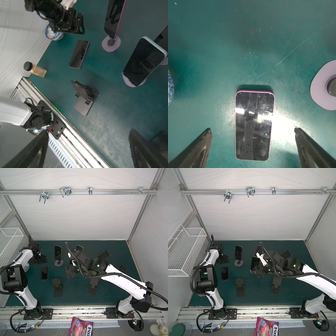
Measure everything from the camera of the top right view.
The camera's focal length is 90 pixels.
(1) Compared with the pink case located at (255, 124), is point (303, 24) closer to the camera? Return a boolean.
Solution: True
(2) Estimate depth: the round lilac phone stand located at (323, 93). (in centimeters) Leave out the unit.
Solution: 16.8
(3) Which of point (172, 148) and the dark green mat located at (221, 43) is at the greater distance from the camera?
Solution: point (172, 148)
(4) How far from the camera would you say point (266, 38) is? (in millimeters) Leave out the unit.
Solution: 150
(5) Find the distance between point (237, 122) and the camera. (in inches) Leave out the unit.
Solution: 7.2
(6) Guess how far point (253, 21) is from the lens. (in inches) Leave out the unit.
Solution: 5.7
